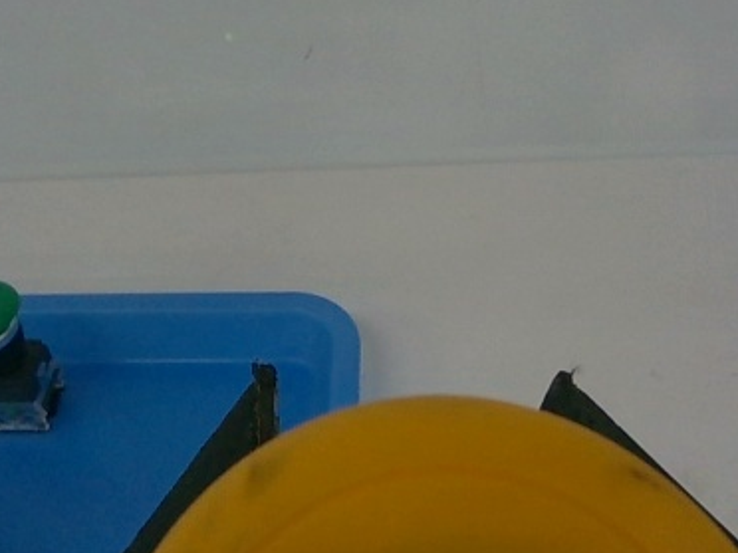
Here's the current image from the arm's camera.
For this image, determine the depth of pixel (x=413, y=40). Report lengths in mm. Answer: ~519 mm
From where this photo was taken, how far away is pixel (x=584, y=365), in mm? Answer: ~413 mm
Pixel (x=356, y=504) is how far from the camera, in mm? Answer: ~73 mm
Is pixel (x=4, y=68) more than 800 mm from where the picture was taken? True or false? Answer: false
what is distance of pixel (x=362, y=68) to the camera
Report lengths in mm. Answer: ~527 mm
